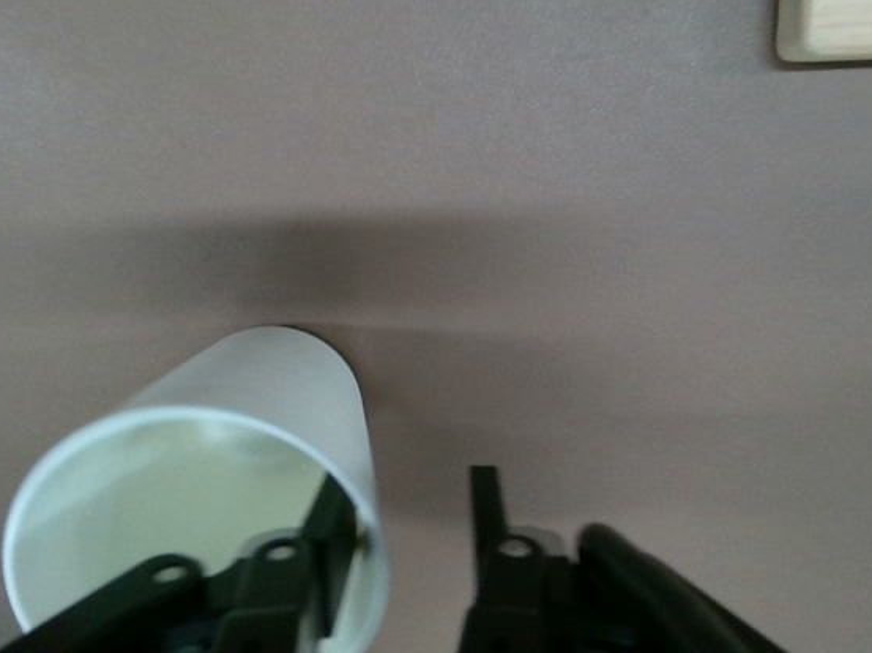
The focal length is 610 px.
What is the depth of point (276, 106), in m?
0.18
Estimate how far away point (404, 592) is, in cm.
21.3
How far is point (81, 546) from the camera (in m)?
0.14
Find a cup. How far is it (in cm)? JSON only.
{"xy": [215, 456], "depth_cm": 18.8}
